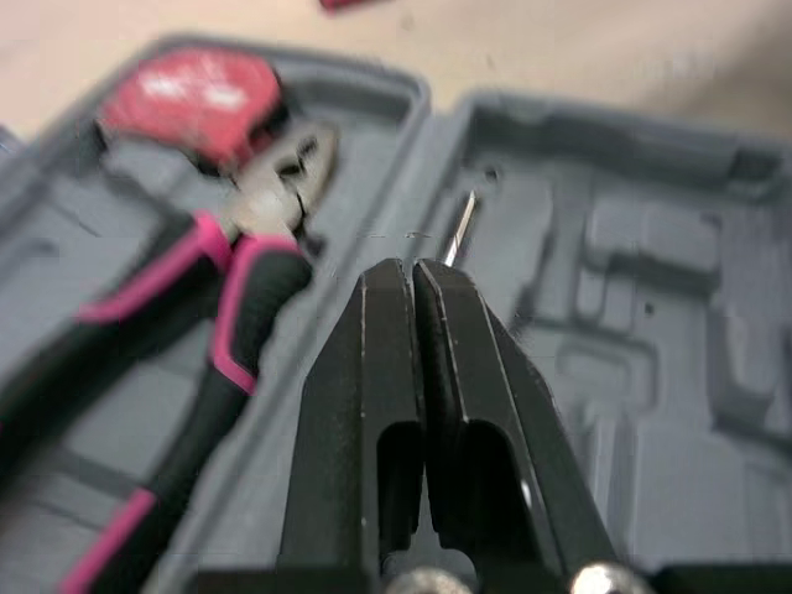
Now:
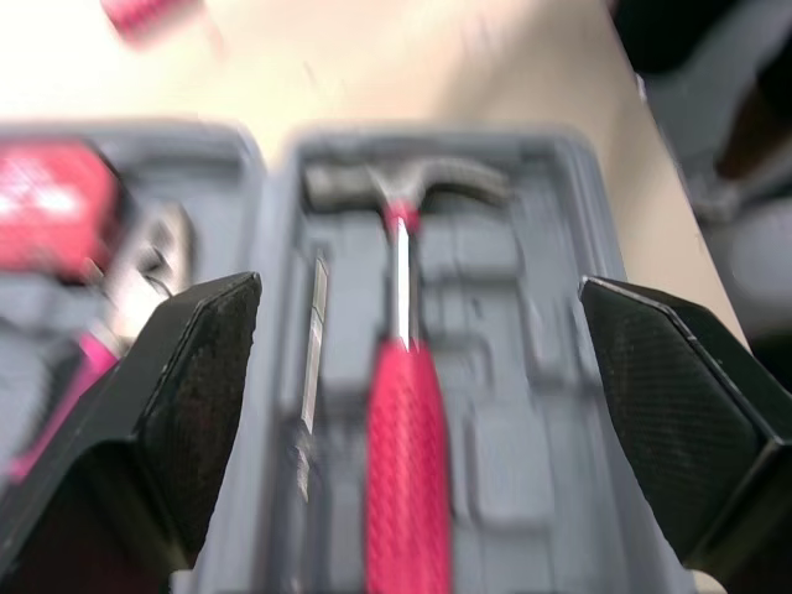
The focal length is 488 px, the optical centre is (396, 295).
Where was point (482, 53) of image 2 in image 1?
[689, 76]
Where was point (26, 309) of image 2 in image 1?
[158, 180]
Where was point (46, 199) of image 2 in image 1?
[213, 92]
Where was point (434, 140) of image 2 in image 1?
[630, 124]
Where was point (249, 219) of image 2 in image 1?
[402, 155]
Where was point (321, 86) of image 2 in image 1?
[504, 72]
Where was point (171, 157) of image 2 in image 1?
[340, 89]
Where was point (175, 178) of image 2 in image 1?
[337, 109]
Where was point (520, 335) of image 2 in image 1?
[707, 349]
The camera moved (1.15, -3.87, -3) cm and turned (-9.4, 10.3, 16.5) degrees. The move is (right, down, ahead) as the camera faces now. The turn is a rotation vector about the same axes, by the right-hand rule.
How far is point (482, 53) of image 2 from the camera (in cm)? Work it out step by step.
In image 1: (689, 76)
Lens distortion: small
Without the rotation = (689, 76) rotated by (9.4, -10.3, -16.5) degrees = (519, -72)
Disparity in y = -72 - 53 = -125 px
Pixels from centre = -72 - 295 = -367 px
Depth = (focal length × move down - pixels from centre × move ahead) / disparity = (488 × (-3.87) - (-367) × (-3)) / (-125) = (-1888.56 - 1101) / (-125) = -2989.56 / (-125) = 23.9 cm
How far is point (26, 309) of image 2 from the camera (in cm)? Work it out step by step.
In image 1: (158, 180)
Lens distortion: small
Without the rotation = (158, 180) rotated by (9.4, -10.3, -16.5) degrees = (-17, 173)
Disparity in y = 173 - 309 = -136 px
Pixels from centre = 173 - 295 = -122 px
Depth = (focal length × move down - pixels from centre × move ahead) / disparity = (488 × (-3.87) - (-122) × (-3)) / (-136) = (-1888.56 - 366) / (-136) = -2254.56 / (-136) = 16.6 cm
